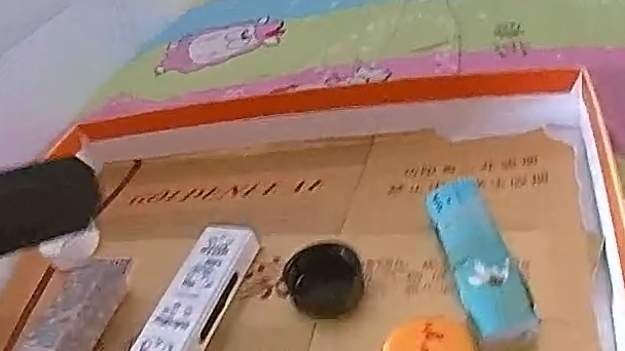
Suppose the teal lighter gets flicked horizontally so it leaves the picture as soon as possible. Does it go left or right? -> right
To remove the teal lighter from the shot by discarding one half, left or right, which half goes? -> right
